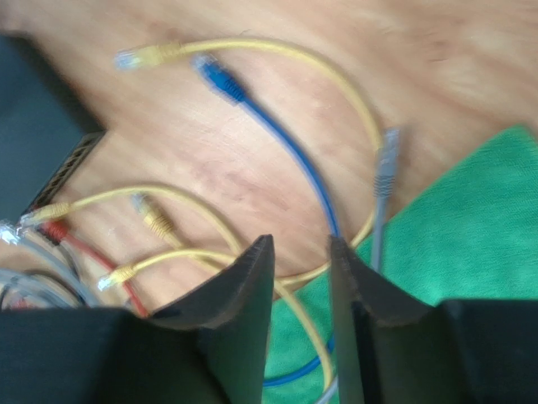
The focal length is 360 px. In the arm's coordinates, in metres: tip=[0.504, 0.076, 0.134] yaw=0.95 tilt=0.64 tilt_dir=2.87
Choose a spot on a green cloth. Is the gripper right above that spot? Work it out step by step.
Green cloth: at (496, 237)
Where the gripper would land: (342, 181)
Gap right in the picture: about 0.100 m
Gap up in the picture: about -0.030 m
Picture right, in the arm's axes = (cos(yaw), sin(yaw)) = (cos(0.95), sin(0.95)) = (0.582, 0.813)
Picture up, in the arm's axes = (-sin(yaw), cos(yaw)) = (-0.813, 0.582)
Move = gap right * picture right + gap up * picture up = 0.100 * (0.582, 0.813) + (-0.030) * (-0.813, 0.582) = (0.083, 0.064) m
New position = tip + move = (0.504, 0.076) + (0.083, 0.064) = (0.587, 0.140) m
Distance to move = sqrt(0.083^2 + 0.064^2) = 0.105 m
Lined up (within 0.02 m)? 0.105 >= 0.02, so no
